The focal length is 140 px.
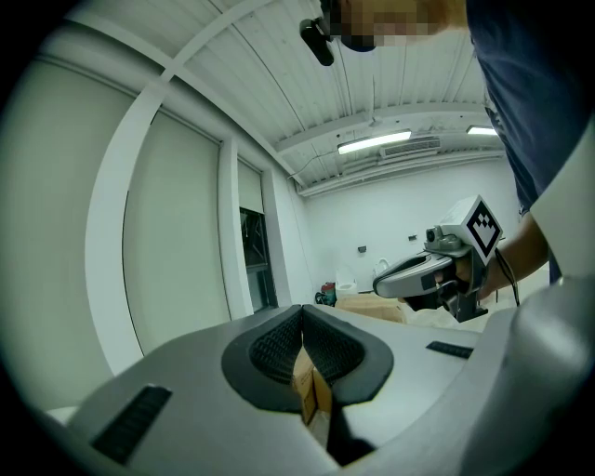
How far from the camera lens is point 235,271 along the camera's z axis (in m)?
1.123

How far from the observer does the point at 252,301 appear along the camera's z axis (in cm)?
176.9

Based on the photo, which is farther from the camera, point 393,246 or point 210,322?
point 393,246

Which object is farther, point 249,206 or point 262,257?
point 262,257

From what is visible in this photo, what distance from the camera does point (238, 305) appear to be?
1.099 m

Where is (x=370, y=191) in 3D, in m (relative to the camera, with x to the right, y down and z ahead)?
(1.608, -1.053, 2.915)

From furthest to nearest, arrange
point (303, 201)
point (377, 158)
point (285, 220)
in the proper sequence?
point (303, 201) → point (377, 158) → point (285, 220)

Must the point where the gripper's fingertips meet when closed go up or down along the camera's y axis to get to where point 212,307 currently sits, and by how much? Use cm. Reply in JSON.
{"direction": "down", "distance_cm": 52.2}

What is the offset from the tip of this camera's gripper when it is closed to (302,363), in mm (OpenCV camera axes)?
(7, 639, 508)

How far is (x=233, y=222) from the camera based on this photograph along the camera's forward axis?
1167 millimetres

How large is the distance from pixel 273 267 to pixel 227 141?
1.704 metres

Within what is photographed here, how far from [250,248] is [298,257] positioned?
2.732 feet

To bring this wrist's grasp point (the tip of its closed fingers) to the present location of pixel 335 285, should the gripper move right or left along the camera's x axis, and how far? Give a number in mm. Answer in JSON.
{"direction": "right", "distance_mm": 729}

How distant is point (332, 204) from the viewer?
125.99 inches

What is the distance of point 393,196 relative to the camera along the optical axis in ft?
8.952

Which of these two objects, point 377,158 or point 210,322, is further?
point 377,158

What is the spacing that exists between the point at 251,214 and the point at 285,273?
3.154 ft

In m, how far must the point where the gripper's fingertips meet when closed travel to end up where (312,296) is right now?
2.727

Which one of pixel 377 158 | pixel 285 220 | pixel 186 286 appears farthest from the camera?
pixel 377 158

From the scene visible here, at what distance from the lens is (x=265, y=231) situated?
80.09 inches

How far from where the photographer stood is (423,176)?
246.8 centimetres

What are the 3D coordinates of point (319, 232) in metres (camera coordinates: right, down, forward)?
(0.459, -0.123, 3.260)

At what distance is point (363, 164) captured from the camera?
2618 mm

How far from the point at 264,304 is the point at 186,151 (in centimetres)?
210.3

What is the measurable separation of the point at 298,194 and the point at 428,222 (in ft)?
9.704

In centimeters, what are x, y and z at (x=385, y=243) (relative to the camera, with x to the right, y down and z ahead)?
(184.4, 10.8, 275.5)

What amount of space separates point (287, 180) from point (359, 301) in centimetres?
236.9
